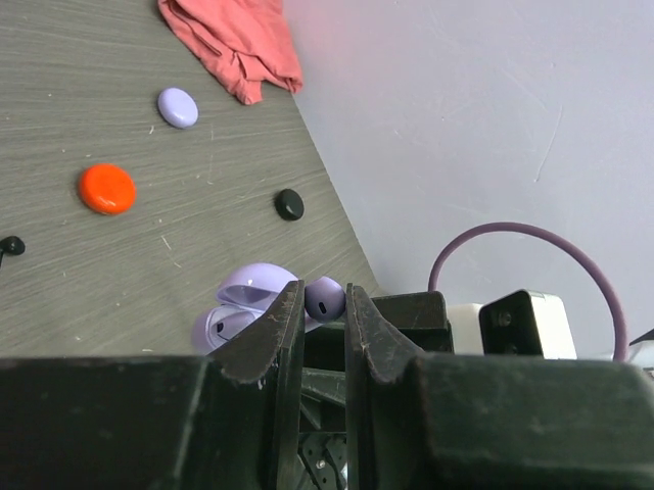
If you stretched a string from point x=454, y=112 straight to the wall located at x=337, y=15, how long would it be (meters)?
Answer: 0.272 m
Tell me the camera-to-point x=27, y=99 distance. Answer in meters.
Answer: 0.358 m
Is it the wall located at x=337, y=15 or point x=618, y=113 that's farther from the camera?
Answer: the wall located at x=337, y=15
